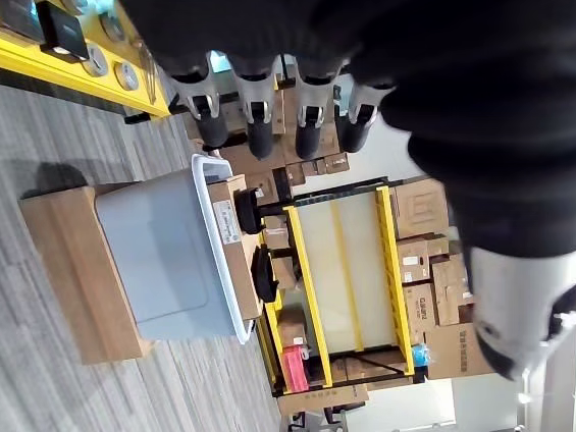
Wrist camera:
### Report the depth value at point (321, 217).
2739 mm

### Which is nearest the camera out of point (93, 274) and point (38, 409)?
point (38, 409)

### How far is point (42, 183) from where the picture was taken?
832 mm

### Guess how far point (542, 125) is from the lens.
58 mm

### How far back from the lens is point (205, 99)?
125 mm

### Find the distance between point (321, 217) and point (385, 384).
1491 mm

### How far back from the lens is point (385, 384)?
2556 mm

